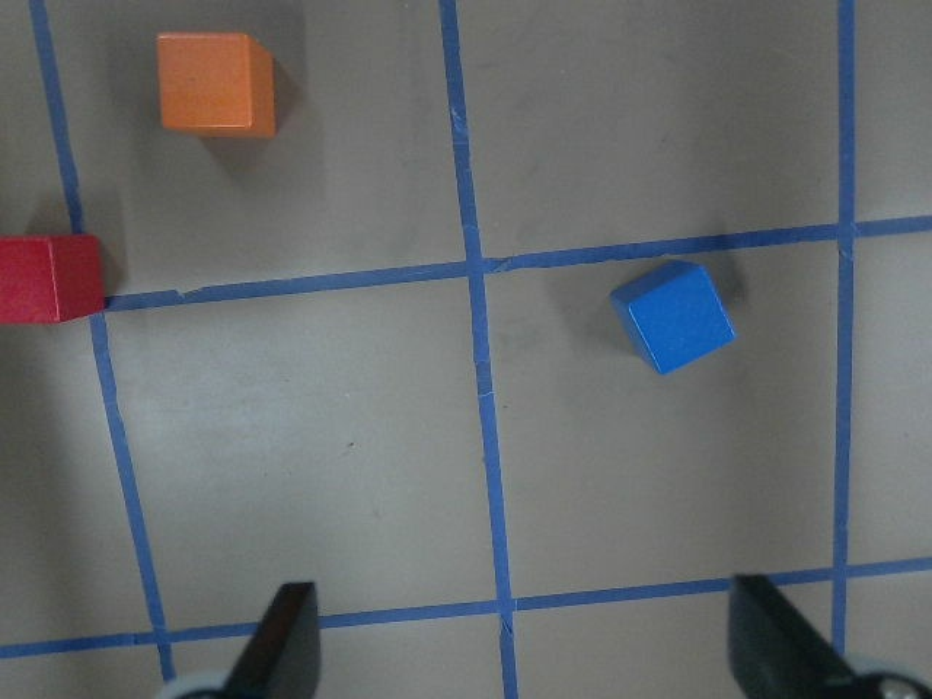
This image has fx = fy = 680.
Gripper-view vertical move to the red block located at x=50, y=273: up
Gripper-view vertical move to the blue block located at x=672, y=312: up
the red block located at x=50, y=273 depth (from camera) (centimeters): 38.0
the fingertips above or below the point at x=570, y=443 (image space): below
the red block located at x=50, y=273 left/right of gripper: left
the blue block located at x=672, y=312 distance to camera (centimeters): 38.6
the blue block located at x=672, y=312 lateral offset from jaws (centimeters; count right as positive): 10.3
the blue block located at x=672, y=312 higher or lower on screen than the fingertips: higher
